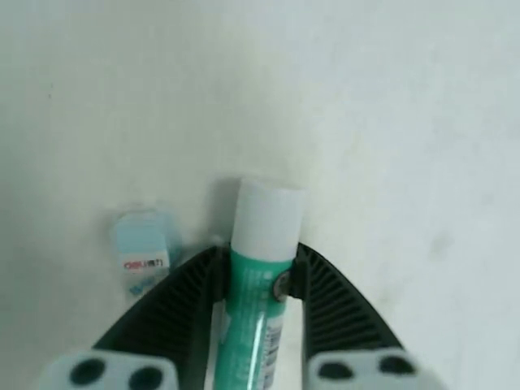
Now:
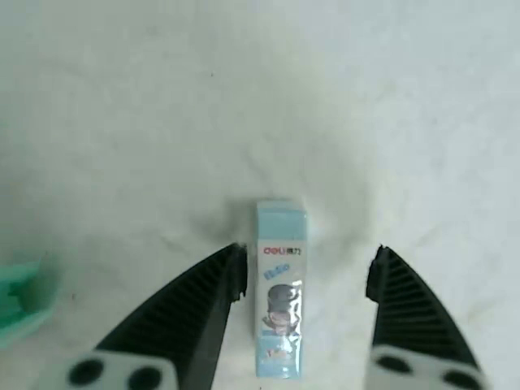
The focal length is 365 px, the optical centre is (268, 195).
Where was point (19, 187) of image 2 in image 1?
out of view
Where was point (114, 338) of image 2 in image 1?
on the gripper
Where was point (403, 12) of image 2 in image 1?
out of view
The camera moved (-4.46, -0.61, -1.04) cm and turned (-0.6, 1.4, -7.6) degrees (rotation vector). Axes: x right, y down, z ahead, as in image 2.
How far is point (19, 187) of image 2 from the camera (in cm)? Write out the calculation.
In image 1: out of view, so can't triangulate
Depth by eye ~ 13.8 cm
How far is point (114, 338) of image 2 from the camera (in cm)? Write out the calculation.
In image 1: it moves with the camera, so can't triangulate
Depth by eye ~ 8.6 cm
